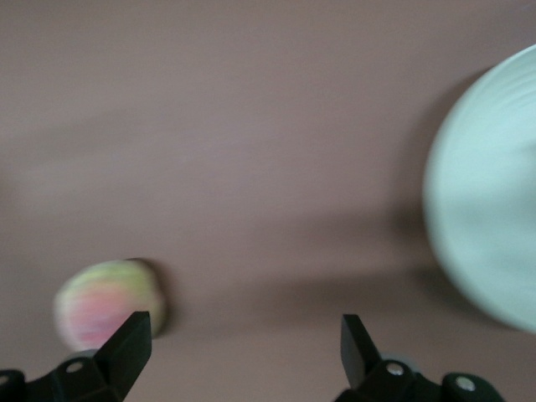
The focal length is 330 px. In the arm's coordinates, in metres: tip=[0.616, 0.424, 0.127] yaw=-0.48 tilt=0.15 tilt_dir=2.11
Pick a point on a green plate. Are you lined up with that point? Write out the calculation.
Green plate: pixel (494, 193)
Spot straight below the gripper: (275, 262)
Error right in the image ≈ 0.181 m
Error up in the image ≈ 0.061 m
Image right, in the arm's axes = (cos(yaw), sin(yaw)) = (cos(-0.48), sin(-0.48)) = (0.887, -0.462)
Image up, in the arm's axes = (-sin(yaw), cos(yaw)) = (0.462, 0.887)
Move = error right × image right + error up × image up = 0.181 × (0.887, -0.462) + 0.061 × (0.462, 0.887) = (0.189, -0.030) m
Target = tip + move = (0.616, 0.424) + (0.189, -0.030) = (0.805, 0.394) m
Length of the move = √(0.189² + (-0.030)²) = 0.191 m
Lined up (within 0.02 m)? 0.191 ≥ 0.02, so no
